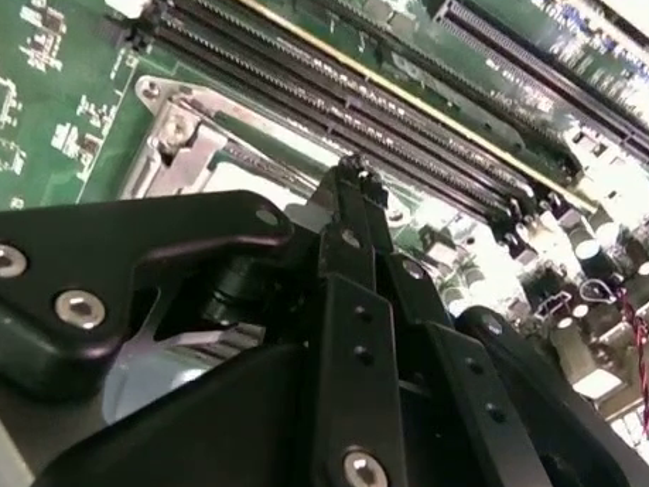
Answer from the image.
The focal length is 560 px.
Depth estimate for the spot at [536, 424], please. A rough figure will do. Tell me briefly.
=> 100 mm or so.
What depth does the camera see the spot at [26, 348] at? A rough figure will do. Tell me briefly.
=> 65 mm.
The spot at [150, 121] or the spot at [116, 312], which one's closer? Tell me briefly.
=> The spot at [116, 312].
